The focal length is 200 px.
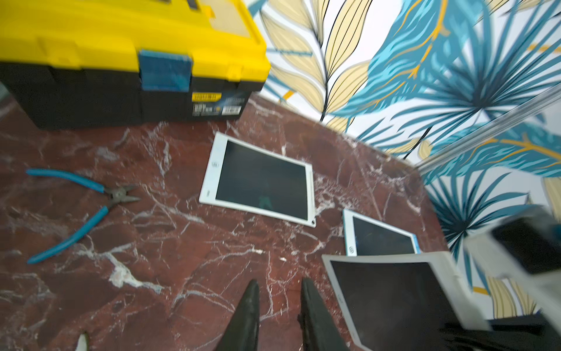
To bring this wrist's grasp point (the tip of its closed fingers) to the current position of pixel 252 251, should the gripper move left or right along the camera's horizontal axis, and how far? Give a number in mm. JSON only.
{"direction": "left", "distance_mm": 49}

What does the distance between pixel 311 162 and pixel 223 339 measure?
1.616ft

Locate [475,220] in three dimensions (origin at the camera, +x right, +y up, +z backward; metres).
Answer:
(0.671, -0.148, -0.672)

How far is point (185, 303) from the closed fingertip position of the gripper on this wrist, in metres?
0.258

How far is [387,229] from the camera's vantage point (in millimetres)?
556

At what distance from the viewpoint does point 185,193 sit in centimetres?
34.7

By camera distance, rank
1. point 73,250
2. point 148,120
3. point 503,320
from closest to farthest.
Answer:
point 503,320 < point 73,250 < point 148,120

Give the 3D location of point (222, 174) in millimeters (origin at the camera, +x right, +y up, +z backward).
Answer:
(-114, 1, -393)

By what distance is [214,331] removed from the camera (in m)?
0.281

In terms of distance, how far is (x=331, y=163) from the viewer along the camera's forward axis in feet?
1.890

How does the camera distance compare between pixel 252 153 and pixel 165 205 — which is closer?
pixel 165 205

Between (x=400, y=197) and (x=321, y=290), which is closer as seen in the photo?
(x=321, y=290)

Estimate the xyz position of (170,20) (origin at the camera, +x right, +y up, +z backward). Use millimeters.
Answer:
(-145, 192, -261)

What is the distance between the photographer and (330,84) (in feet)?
1.894

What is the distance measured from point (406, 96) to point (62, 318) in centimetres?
83.8

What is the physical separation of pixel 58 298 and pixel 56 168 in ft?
0.538

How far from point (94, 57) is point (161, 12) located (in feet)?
0.324

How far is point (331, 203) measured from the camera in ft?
1.650

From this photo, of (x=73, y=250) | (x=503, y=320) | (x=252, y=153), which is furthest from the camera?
(x=252, y=153)

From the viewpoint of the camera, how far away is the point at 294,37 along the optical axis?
0.481 m

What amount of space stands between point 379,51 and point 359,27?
8.5 cm

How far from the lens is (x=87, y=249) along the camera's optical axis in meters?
0.257

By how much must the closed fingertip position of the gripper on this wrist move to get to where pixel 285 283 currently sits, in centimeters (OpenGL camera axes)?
(1.0, -13.6, -26.3)

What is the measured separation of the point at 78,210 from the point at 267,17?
48.9 centimetres

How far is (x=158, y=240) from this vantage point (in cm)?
29.7

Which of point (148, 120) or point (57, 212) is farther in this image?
point (148, 120)

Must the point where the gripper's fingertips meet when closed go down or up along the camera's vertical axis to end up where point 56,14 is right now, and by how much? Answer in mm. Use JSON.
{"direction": "up", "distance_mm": 200}
